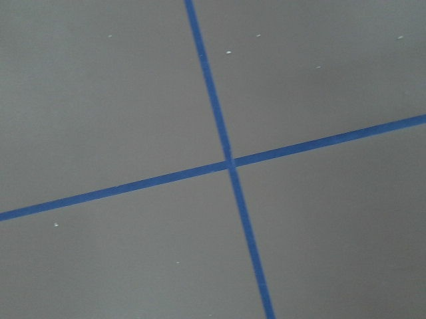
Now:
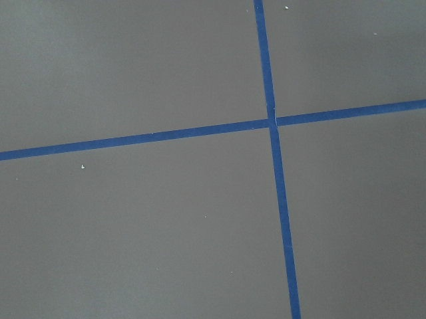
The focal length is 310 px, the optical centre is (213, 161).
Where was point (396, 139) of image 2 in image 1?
[353, 167]
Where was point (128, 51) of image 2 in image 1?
[87, 110]
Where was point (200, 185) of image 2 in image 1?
[167, 232]
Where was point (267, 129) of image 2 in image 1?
[227, 170]
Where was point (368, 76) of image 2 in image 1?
[318, 109]
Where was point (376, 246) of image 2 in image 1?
[346, 276]
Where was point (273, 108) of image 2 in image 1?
[230, 150]
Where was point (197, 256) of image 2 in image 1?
[172, 302]
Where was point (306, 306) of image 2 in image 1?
out of view
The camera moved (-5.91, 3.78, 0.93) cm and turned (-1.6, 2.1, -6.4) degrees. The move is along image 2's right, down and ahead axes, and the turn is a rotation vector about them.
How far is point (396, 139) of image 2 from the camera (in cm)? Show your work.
Same point in image 1: (353, 167)
Lens distortion: small
Corrected for the turn = (353, 167) rotated by (1.6, -2.1, 6.4) degrees = (338, 173)
Parallax in x = 338 - 396 = -58 px
Pixels from centre = 338 - 213 = 125 px
Depth = (focal length * move right - pixels from centre * move ahead) / parallax = (310 * (-5.91) - 125 * 0.93) / (-58) = (-1832.1 - 116.25) / (-58) = -1948.35 / (-58) = 33.6 cm
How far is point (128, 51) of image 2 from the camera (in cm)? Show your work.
Same point in image 1: (87, 110)
Lens distortion: small
Corrected for the turn = (87, 110) rotated by (1.6, -2.1, 6.4) degrees = (80, 86)
Parallax in x = 80 - 128 = -48 px
Pixels from centre = 80 - 213 = -133 px
Depth = (focal length * move right - pixels from centre * move ahead) / parallax = (310 * (-5.91) - (-133) * 0.93) / (-48) = (-1832.1 - (-123.69)) / (-48) = -1708.41 / (-48) = 35.6 cm
